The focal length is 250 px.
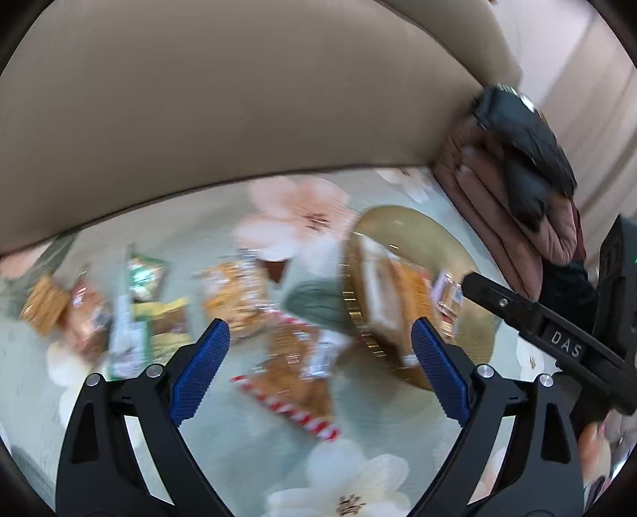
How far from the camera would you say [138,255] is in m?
0.23

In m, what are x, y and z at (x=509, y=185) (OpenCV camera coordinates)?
(0.406, -0.153, 0.392)

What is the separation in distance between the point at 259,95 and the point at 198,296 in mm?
243

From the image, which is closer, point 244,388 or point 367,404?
point 244,388

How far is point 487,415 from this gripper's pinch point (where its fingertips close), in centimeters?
9.6

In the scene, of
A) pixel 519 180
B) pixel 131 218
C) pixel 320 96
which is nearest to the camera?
pixel 131 218

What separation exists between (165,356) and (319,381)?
0.500ft

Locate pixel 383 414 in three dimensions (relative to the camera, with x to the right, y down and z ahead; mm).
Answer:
(82, 196, 255)

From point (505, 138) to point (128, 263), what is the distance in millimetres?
669

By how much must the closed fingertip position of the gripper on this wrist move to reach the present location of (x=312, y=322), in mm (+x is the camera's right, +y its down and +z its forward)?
(-7, 43, 159)

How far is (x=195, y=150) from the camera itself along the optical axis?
0.25 m

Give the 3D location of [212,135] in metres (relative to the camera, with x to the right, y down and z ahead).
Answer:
(-0.126, -0.144, 0.248)

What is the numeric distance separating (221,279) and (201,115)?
18.3cm

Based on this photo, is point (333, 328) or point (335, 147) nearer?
point (333, 328)

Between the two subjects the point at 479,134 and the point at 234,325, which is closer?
the point at 234,325

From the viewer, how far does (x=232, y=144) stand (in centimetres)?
27.8

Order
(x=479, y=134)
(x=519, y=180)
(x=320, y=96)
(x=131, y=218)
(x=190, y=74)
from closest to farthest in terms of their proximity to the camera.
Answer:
1. (x=190, y=74)
2. (x=131, y=218)
3. (x=320, y=96)
4. (x=519, y=180)
5. (x=479, y=134)

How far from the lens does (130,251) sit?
0.759 feet

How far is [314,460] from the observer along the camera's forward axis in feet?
0.66

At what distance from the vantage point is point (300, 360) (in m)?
0.21

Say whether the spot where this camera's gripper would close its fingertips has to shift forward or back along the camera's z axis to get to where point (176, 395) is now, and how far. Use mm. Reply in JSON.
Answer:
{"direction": "back", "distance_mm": 63}

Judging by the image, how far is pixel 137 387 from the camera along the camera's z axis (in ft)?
0.20

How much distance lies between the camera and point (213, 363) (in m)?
0.10

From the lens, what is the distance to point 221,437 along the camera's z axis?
7.20 inches

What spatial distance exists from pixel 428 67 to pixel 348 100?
21.2cm

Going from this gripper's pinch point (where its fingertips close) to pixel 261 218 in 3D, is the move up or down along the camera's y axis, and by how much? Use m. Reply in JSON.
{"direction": "up", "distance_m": 0.088}

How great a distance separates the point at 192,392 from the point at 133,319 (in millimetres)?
186
